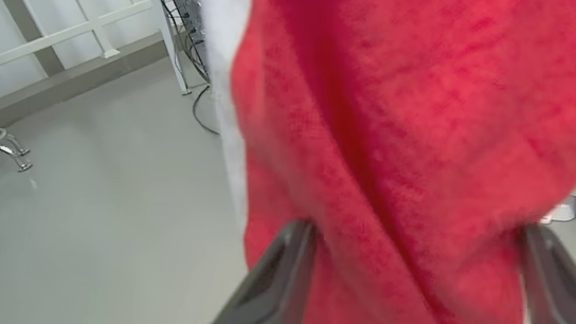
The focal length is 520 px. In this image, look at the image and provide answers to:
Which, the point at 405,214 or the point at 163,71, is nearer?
the point at 405,214

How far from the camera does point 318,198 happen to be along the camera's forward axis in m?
0.096

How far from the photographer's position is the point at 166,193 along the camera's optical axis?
141.9 cm

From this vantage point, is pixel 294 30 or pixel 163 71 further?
pixel 163 71

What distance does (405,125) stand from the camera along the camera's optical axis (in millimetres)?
87

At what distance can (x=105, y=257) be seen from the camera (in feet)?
4.043

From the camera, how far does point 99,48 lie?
271.5cm

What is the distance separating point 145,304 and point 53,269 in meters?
0.357

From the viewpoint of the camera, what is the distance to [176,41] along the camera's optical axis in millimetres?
2139

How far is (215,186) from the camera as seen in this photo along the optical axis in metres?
1.357

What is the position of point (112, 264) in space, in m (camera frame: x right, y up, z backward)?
(-0.363, -0.221, -1.201)

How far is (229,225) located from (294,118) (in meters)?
1.091

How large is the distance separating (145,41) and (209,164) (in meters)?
1.473

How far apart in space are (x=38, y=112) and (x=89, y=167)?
39.45 inches

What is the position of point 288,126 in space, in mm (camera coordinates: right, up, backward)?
(0, 6, -91)

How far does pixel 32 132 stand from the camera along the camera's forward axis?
2370mm

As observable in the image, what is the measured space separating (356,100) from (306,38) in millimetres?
13

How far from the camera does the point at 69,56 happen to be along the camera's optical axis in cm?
266.5

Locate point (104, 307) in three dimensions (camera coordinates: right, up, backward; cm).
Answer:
(-34.0, -27.9, -106.5)

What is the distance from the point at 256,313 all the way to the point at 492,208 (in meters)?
0.046
